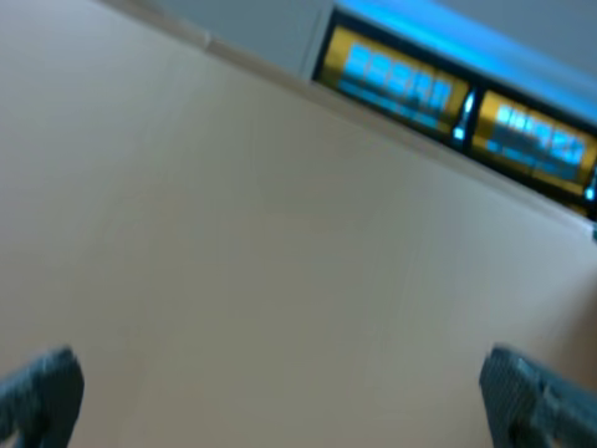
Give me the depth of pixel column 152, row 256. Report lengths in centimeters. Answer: 64.1
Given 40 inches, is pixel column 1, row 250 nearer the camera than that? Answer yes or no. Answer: Yes
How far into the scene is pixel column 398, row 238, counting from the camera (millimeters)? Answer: 789
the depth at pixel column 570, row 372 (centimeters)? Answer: 91.2
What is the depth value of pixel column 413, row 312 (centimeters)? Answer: 78.9
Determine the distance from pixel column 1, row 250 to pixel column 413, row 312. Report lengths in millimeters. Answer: 705
